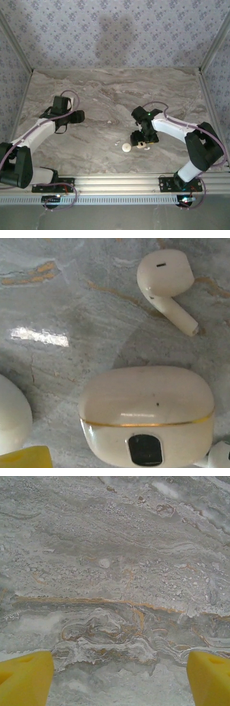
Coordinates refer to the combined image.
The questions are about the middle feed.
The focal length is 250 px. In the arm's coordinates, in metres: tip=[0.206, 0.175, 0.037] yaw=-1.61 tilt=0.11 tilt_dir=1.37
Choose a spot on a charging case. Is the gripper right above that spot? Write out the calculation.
Charging case: pixel (146, 413)
Spot straight below the gripper: (150, 453)
Offset right in the image: about -0.002 m
Offset up in the image: about 0.019 m
Image right, in the arm's axes = (cos(yaw), sin(yaw)) = (cos(-1.61), sin(-1.61)) = (-0.039, -0.999)
Image up, in the arm's axes = (-sin(yaw), cos(yaw)) = (0.999, -0.039)
Move = offset right * image right + offset up * image up = -0.002 * (-0.039, -0.999) + 0.019 * (0.999, -0.039) = (0.019, 0.001) m
New position = tip + move = (0.206, 0.175) + (0.019, 0.001) = (0.225, 0.176) m
Length of the move = sqrt(0.019^2 + 0.001^2) = 0.019 m
Lined up (within 0.02 m)? 0.019 < 0.02, so yes
